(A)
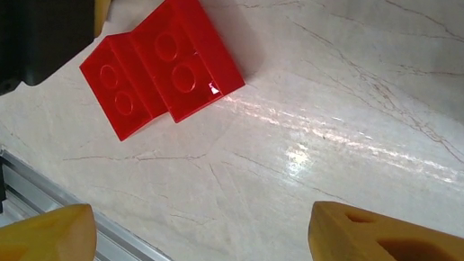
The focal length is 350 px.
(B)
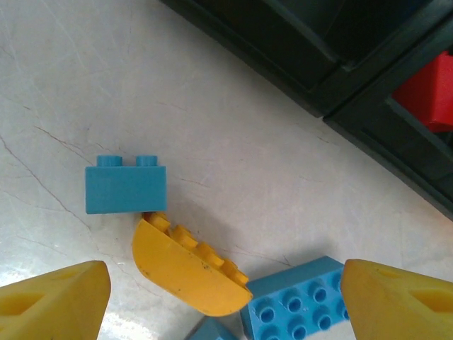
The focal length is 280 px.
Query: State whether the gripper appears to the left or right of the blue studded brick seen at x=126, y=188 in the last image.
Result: right
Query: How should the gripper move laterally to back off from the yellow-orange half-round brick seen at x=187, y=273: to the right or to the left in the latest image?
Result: right
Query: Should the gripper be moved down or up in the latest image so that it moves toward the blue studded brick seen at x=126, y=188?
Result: up
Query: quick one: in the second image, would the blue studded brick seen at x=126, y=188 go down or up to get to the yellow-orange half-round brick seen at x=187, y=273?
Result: down
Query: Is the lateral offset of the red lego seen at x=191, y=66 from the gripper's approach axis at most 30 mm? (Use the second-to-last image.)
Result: yes
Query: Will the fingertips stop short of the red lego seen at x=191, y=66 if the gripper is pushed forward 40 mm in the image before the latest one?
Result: yes
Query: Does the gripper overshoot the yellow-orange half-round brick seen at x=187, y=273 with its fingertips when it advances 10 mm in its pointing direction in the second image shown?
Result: no
